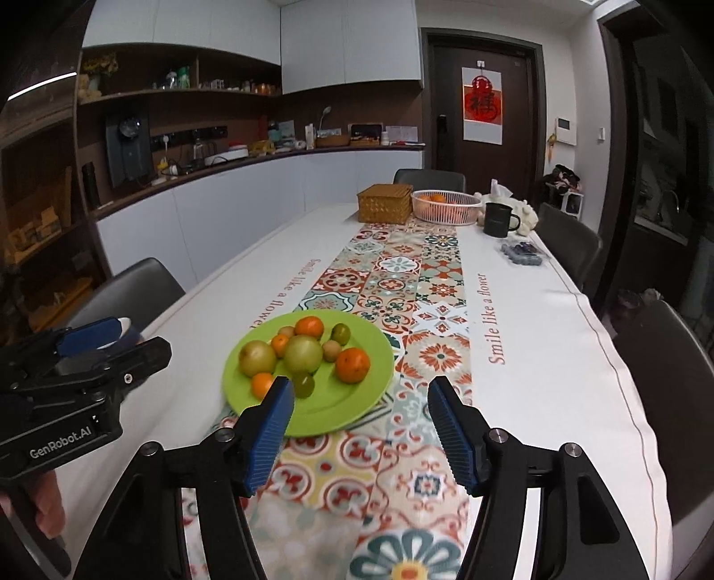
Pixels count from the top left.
Tell me the distance from the camera to the green plate at column 338, row 410. Roughly is fine. -> 28 centimeters
Tell me the distance from the camera to the spot at column 282, row 452. Roughly is fine. -> 25 centimeters
Tell me the distance from the camera to the spot at column 360, row 452. Roughly is fine. -> 25 centimeters
Tell me the distance from the camera to the spot at column 475, row 272. Roughly is fine. -> 57 centimeters
Tell me the distance from the camera to the spot at column 495, row 142. Roughly is fine. -> 178 centimeters
Tell me the distance from the camera to the spot at column 395, row 536. Roughly is fine. -> 17 centimeters
